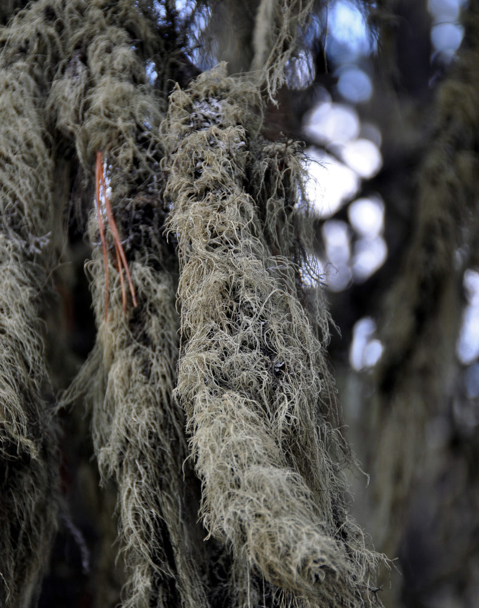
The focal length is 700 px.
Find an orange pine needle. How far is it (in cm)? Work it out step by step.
Location: (115, 238)
Edges: (97, 151), (125, 312)
Size in the image = sqrt((125 - 97)^2 + (312 - 151)^2) = 163 px
Real size ≈ 14.0 cm
Depth = focal length * real size / size in the image = 700 * 14.0 / 163 = 60.1 cm
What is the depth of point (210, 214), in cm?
55.9
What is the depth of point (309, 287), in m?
0.60
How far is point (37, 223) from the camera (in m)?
0.64
